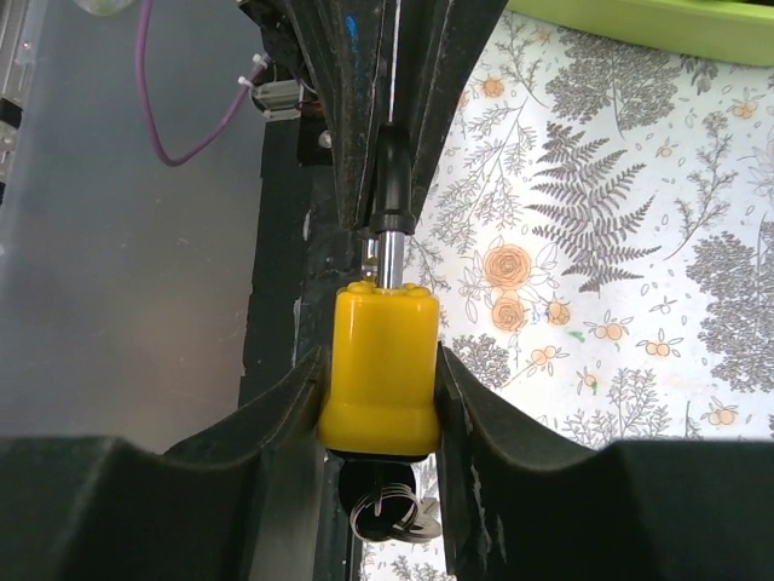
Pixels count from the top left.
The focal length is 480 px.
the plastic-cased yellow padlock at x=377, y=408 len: 35 millimeters
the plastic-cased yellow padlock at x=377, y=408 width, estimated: 23 millimeters
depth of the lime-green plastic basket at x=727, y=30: 341 millimeters
